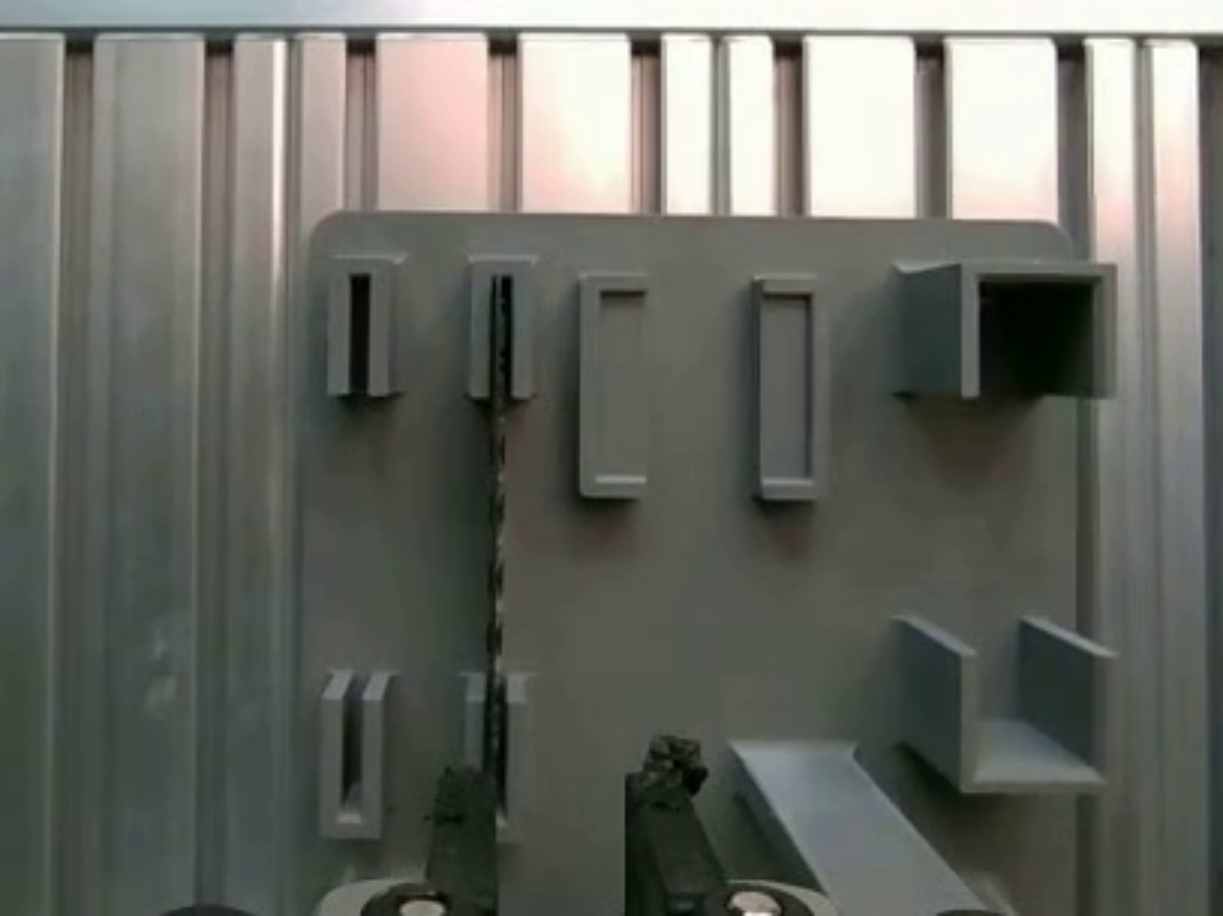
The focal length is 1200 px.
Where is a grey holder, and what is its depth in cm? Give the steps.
Position in the image: (1032, 337)
Edge pixels: (899, 328), (1113, 328)
Span in the image = 1113 − 899 = 214 px
True span ≈ 5.1 cm
Distance = focal length × true span ÷ span in the image = 1200 × 5.1 ÷ 214 = 28.6 cm
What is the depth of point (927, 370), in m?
0.304
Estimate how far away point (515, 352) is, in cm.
30.1
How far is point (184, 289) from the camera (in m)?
0.329
